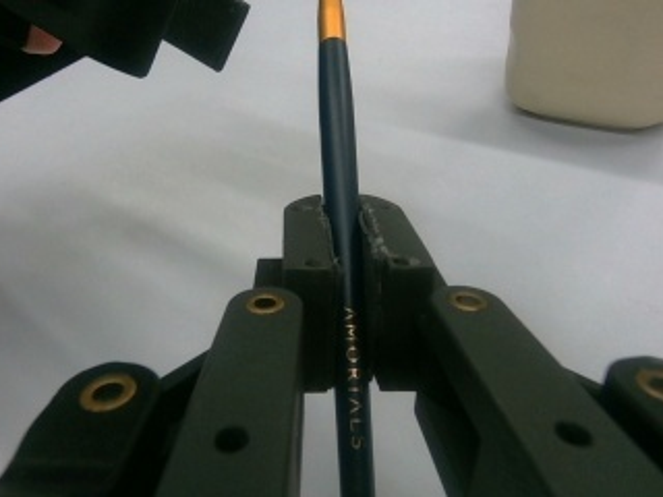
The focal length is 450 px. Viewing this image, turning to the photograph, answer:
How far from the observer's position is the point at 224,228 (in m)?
0.218

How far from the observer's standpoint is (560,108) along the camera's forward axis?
226 millimetres

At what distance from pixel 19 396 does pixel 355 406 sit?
15.3cm

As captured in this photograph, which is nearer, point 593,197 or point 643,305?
point 643,305

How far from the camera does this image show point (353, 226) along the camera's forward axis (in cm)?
9.0

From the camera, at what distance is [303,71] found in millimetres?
326

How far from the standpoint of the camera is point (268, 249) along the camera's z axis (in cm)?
20.3

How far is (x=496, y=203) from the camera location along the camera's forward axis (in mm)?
201

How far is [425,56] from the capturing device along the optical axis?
0.310 m

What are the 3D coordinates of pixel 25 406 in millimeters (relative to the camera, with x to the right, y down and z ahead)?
(-116, 60, 164)

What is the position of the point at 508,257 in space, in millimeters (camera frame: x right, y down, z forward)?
(68, 4, 179)

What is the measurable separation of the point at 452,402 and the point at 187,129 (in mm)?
273

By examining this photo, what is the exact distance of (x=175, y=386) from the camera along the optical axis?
63 mm

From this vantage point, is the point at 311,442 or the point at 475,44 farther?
the point at 475,44

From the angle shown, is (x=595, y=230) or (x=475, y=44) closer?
(x=595, y=230)

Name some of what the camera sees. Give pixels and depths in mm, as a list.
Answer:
- shaft (338, 195): 88 mm

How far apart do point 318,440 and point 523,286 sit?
0.092 metres

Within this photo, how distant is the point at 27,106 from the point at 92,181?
0.555 ft
